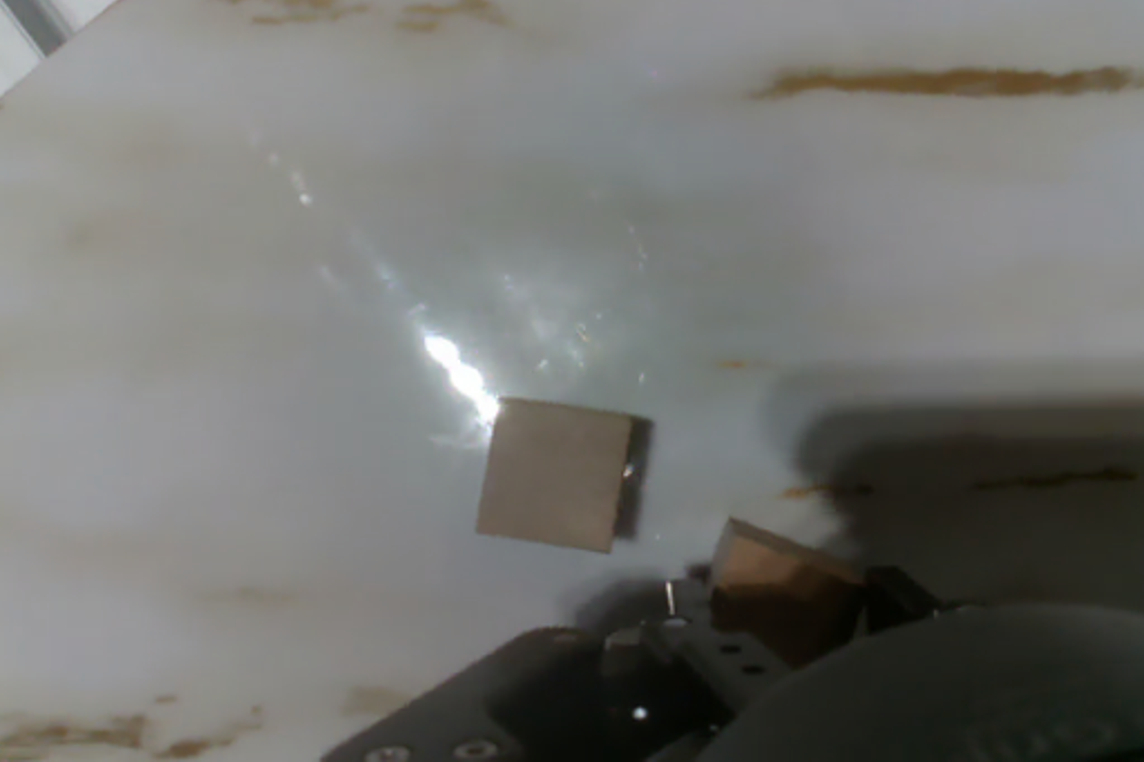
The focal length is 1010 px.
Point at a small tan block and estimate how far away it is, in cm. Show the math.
Pixel: (555, 445)
Edge pixels: (488, 463), (623, 484)
Apparent span = sqrt((623 - 488)**2 + (484 - 463)**2) = 137 px
Real span ~ 2.9 cm
Depth = focal length * real span / apparent span = 1010 * 2.9 / 137 = 21.4 cm
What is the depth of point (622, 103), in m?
0.243
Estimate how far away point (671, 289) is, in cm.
24.1
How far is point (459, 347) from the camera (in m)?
0.243
